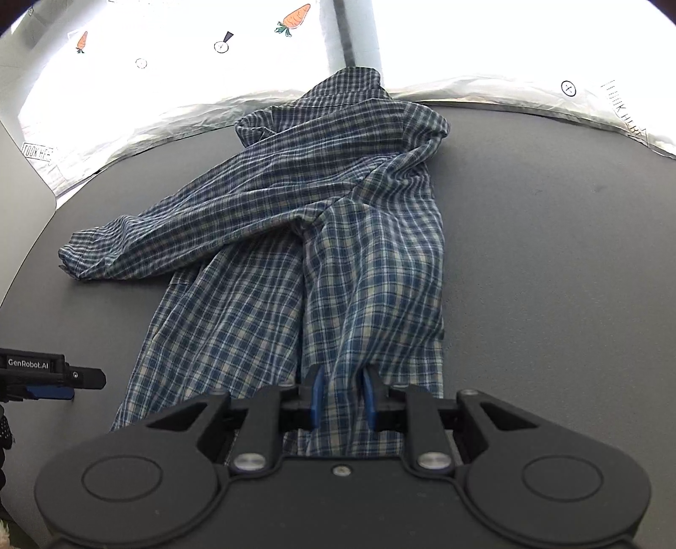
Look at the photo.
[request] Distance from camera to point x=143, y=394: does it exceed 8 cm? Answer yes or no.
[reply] Yes
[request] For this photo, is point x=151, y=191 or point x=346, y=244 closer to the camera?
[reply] point x=346, y=244
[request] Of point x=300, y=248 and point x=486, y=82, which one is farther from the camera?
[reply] point x=486, y=82
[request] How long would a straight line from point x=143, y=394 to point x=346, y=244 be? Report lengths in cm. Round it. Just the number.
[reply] 17
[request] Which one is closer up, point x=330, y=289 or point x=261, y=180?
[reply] point x=330, y=289
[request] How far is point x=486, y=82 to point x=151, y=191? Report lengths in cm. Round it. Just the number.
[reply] 55
